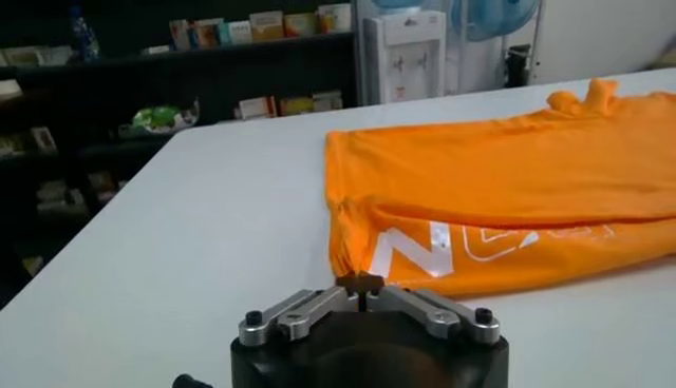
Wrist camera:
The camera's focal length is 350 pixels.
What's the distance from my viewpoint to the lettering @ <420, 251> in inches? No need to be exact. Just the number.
10
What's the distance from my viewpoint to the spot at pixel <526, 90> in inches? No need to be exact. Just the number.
24
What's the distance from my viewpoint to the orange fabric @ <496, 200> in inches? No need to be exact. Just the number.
13
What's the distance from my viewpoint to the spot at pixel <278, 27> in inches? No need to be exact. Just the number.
64
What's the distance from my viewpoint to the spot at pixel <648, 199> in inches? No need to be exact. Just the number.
12
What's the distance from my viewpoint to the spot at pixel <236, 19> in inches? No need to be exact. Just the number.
67
